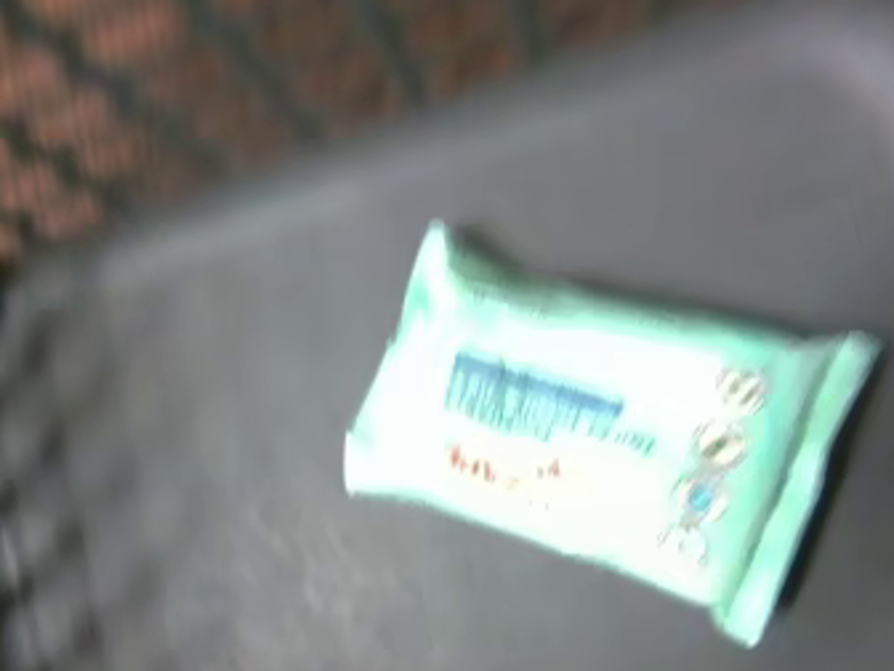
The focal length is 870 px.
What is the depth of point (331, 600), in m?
0.300
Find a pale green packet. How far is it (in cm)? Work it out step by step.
Location: (613, 424)
Opposite edges: (396, 332), (818, 495)
Apparent size = sqrt((818 - 396)^2 + (495 - 332)^2) = 452 px
Physical size ≈ 13.5 cm
Distance from the camera = focal length * physical size / apparent size = 870 * 13.5 / 452 = 26.0 cm
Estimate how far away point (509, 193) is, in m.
0.277
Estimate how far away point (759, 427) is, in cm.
24.9
